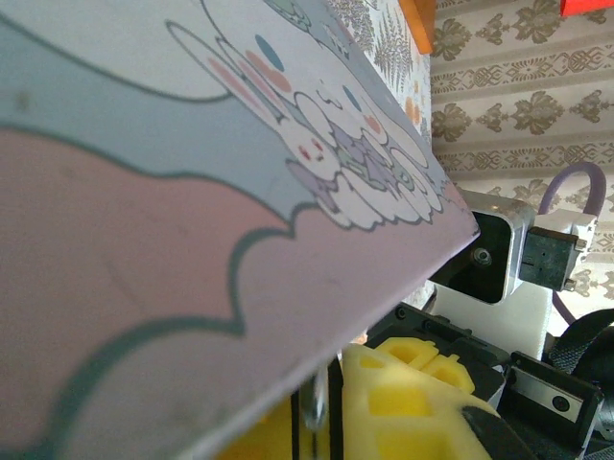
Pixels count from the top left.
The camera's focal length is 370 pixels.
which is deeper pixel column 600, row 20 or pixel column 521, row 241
pixel column 600, row 20

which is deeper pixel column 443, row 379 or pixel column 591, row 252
pixel column 591, row 252

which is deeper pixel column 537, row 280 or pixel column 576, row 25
pixel column 576, row 25

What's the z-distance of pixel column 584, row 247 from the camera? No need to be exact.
about 15 cm

